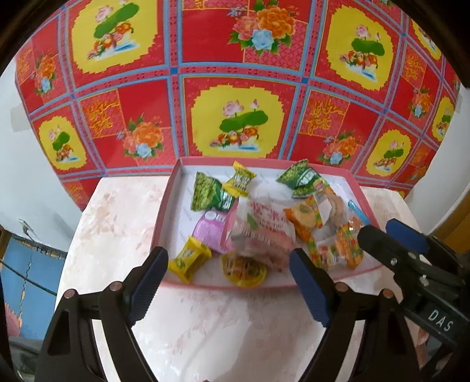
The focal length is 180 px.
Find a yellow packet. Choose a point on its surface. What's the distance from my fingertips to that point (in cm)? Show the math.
Where the fingertips would meet: pixel (227, 247), depth ≈ 13.1 cm
Yellow packet: pixel (194, 254), depth ≈ 16.7 cm
Ahead = object depth − fingertip depth = 16.7 − 13.1 = 3.6 cm
Right of the fingertips ≈ -3.2 cm
Down from the fingertips ≈ 1.7 cm
Total distance = √(ahead² + right² + down²) = √(3.6² + (-3.2)² + 1.7²) = 5.1 cm
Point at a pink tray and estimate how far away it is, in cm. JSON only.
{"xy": [176, 220], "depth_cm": 21.3}
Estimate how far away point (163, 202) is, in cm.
19.4
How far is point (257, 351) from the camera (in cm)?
12.3
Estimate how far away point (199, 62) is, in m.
0.15
